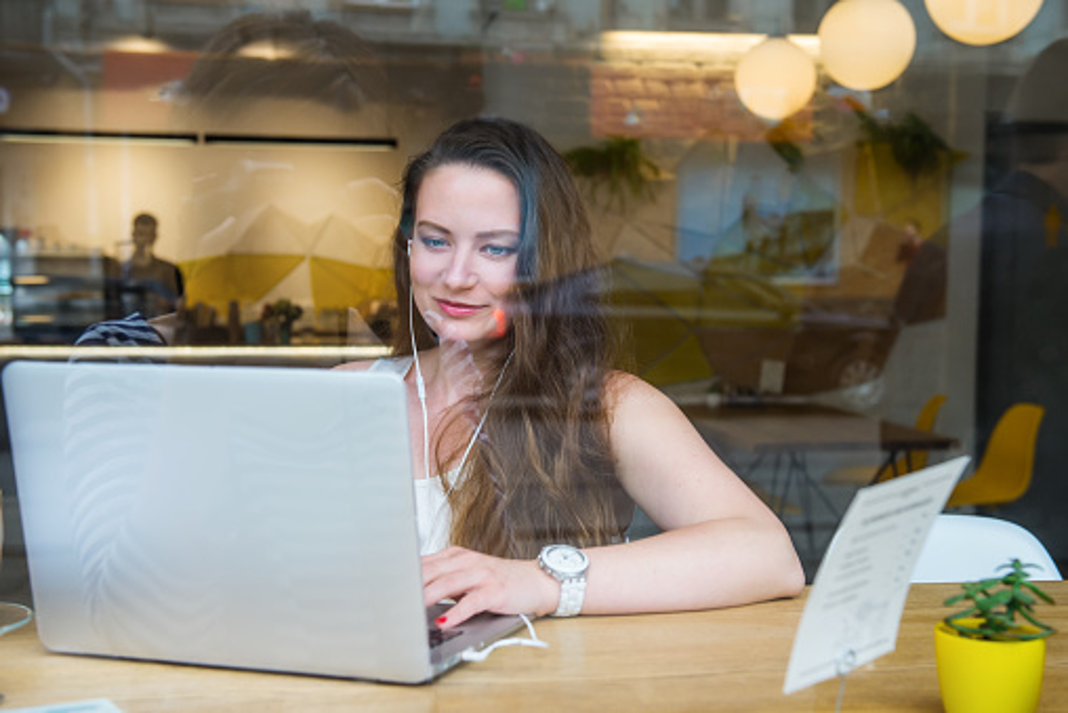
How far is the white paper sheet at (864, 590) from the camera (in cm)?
84.2
